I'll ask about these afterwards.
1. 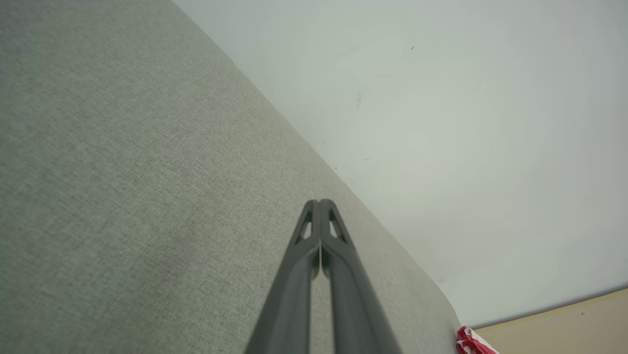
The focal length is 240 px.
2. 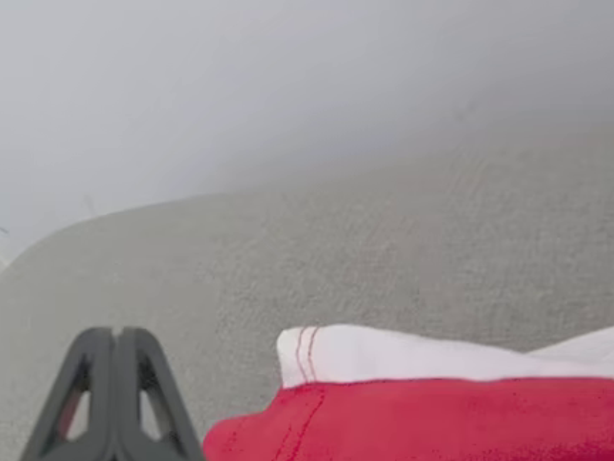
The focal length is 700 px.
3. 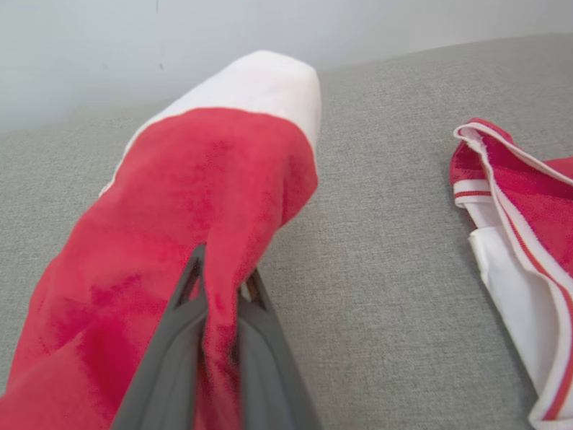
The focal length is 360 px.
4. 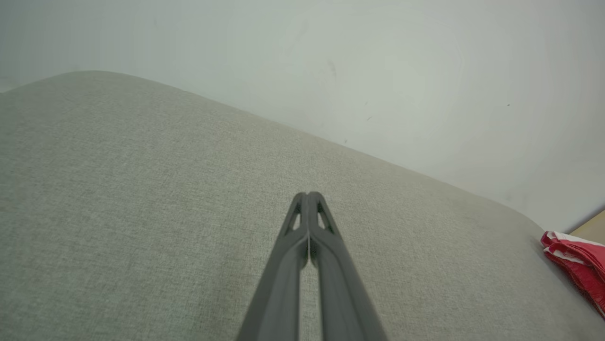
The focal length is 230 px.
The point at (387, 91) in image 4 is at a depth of 58 centimeters.
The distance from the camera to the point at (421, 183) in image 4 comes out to 37 centimeters.
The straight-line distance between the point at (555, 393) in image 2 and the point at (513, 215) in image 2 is 14 centimeters.
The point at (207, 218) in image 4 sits 19 centimeters from the camera.
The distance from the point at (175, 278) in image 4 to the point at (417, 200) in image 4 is 29 centimeters.
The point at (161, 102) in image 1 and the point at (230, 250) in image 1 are 13 centimeters apart.
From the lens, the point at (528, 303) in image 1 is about 89 centimeters away.
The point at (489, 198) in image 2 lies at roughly 33 centimeters from the camera.
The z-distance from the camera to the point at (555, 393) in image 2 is 18 centimeters.
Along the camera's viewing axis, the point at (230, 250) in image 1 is 17 centimeters out.
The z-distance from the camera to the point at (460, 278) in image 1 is 85 centimeters.
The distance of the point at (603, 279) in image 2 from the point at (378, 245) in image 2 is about 10 centimeters.
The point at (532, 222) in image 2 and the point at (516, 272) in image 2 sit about 3 centimeters from each other.
